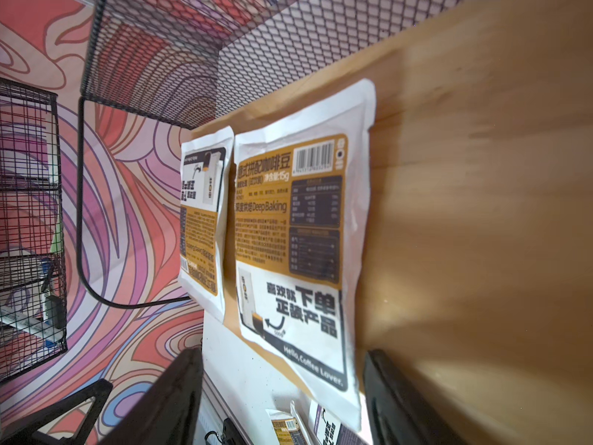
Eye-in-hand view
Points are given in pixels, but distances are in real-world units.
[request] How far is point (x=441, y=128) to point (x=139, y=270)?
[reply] roughly 648 mm
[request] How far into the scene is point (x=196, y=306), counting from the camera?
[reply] roughly 670 mm
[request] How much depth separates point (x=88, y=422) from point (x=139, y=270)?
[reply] roughly 323 mm
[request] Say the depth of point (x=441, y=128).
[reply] roughly 77 mm
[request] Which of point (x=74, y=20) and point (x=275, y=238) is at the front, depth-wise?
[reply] point (x=275, y=238)
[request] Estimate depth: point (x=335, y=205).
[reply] roughly 97 mm
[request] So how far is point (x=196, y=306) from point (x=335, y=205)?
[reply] roughly 678 mm
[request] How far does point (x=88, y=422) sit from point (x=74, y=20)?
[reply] roughly 581 mm
